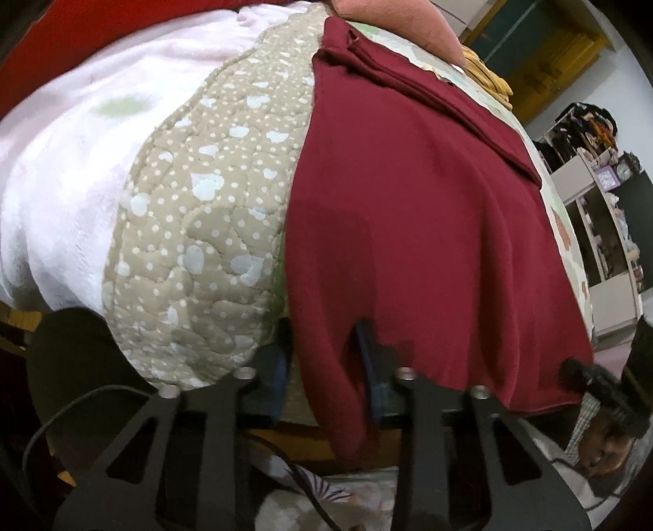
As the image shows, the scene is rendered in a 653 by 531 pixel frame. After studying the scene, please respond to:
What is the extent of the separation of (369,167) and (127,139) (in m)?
0.154

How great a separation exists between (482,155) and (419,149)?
0.412 feet

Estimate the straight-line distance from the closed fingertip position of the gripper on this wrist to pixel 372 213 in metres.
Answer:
0.070

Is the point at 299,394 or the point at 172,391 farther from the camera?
the point at 299,394

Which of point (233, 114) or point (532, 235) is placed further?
point (532, 235)

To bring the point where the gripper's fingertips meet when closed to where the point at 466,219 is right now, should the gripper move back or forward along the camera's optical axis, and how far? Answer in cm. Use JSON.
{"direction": "forward", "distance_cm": 3.0}

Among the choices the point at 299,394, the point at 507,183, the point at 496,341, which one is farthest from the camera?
the point at 507,183

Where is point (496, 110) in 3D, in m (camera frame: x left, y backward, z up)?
(-0.424, -0.413, 0.382)

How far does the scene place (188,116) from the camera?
0.122m

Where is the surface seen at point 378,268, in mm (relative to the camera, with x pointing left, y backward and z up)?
(-27, -122, -1)

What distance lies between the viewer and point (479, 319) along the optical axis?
5.39 inches

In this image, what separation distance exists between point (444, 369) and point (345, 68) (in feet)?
0.940

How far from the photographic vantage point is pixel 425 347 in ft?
0.383

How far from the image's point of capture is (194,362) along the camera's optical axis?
0.112 metres

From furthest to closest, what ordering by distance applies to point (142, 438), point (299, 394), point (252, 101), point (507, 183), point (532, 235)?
1. point (507, 183)
2. point (532, 235)
3. point (252, 101)
4. point (299, 394)
5. point (142, 438)

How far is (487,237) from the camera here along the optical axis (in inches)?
6.10

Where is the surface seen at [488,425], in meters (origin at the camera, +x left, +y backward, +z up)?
(-0.046, -0.047, -0.044)

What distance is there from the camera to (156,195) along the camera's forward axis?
98 mm

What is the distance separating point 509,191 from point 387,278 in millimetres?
217

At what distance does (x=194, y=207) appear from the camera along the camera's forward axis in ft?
0.347

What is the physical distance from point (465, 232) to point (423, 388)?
12.8cm

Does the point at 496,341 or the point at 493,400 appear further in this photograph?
the point at 496,341

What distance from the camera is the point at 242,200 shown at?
11.6 centimetres

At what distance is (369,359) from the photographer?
0.084 m

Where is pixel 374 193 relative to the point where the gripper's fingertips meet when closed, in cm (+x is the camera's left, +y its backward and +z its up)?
(-3.1, -1.0, 7.8)

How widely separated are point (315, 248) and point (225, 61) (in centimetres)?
20.8

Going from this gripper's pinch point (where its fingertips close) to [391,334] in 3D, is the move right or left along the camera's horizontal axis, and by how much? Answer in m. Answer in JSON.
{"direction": "right", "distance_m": 0.033}
